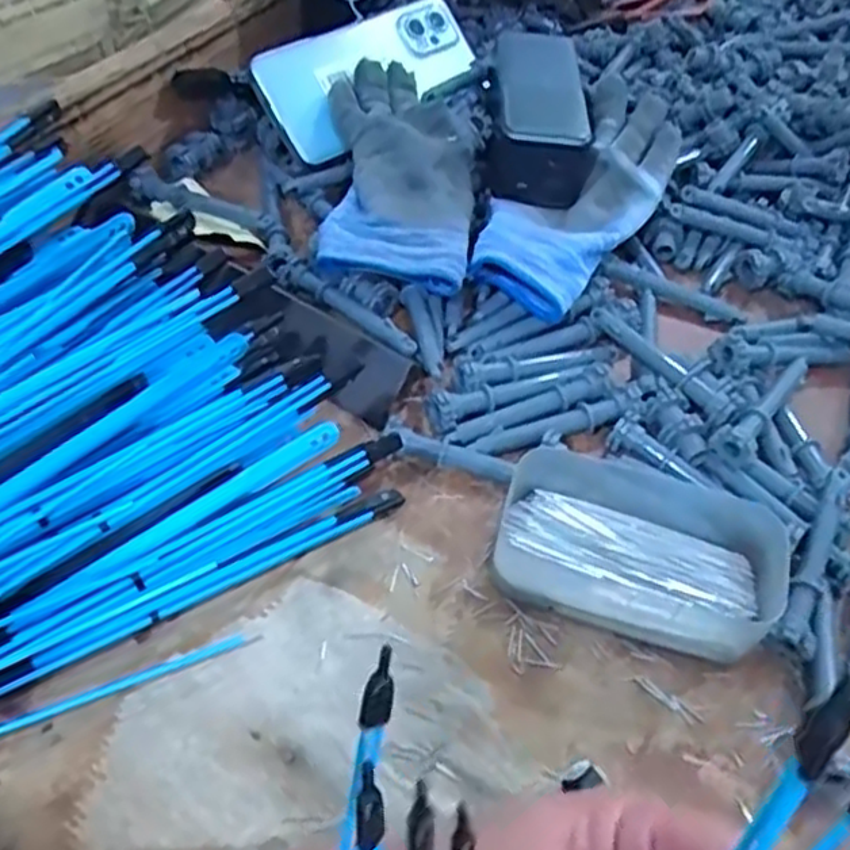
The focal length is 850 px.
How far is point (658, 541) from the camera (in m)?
0.362
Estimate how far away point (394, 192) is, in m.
0.478
